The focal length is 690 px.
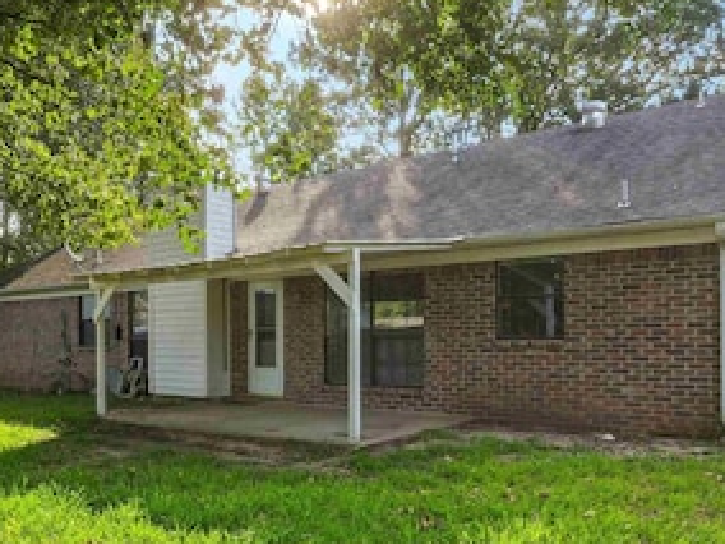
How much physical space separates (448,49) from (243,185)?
93.4 inches

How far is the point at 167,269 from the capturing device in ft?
32.1

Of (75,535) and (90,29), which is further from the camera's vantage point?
(90,29)

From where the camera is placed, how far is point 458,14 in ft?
21.4

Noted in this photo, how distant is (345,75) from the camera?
23.9ft

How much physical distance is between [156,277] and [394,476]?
5267 mm

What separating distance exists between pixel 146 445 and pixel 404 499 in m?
4.00

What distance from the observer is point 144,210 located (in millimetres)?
8355

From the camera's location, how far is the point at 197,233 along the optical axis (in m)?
7.74

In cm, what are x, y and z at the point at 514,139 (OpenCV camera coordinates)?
(270, -239, 1371)

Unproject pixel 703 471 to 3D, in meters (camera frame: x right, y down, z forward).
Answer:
(3.08, 1.88, 6.69)

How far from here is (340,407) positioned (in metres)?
11.4

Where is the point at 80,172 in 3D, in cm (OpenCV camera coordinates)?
(-375, -130, 877)

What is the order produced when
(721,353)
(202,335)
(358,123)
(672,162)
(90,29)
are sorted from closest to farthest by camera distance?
(90,29) → (721,353) → (672,162) → (202,335) → (358,123)

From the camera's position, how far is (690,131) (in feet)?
37.6

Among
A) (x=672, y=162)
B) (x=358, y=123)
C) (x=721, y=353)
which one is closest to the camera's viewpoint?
(x=721, y=353)

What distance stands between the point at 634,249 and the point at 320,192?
7128 millimetres

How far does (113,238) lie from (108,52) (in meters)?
2.99

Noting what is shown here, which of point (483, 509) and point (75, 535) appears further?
point (483, 509)

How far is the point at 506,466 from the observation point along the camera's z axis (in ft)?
22.2

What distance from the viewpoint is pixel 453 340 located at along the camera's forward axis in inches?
415

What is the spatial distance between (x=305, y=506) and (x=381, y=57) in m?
4.14

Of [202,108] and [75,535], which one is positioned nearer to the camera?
[75,535]
